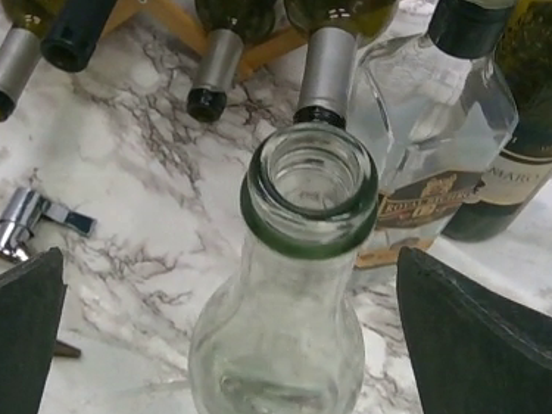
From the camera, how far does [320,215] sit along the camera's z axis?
120 millimetres

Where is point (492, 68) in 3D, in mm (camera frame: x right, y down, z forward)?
(98, -63, 265)

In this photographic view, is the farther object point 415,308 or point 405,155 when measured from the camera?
point 405,155

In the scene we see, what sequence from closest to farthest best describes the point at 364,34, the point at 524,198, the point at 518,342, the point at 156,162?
the point at 518,342, the point at 364,34, the point at 524,198, the point at 156,162

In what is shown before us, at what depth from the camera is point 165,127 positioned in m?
0.49

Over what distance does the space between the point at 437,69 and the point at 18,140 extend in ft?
1.21

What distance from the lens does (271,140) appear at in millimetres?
128

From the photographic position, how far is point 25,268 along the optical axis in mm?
127

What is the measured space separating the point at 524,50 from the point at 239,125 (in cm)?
25.6

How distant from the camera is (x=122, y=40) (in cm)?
53.9

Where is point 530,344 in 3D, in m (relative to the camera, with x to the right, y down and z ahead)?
(0.037, 0.020, 0.085)

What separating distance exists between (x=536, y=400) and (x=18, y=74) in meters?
0.41

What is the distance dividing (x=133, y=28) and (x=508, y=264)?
395mm

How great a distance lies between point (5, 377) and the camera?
11.3 centimetres

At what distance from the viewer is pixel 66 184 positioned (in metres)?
0.46

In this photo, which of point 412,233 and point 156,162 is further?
point 156,162

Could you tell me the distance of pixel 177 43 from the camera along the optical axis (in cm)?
54.2

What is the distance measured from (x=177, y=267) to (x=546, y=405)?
0.38 m

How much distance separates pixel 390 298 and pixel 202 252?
145 mm

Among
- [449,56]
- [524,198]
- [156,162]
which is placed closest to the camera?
[449,56]

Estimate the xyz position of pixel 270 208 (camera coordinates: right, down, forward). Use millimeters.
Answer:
(-1, 0, 121)

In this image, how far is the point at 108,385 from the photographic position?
39.1cm

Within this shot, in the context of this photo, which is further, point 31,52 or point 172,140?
point 172,140
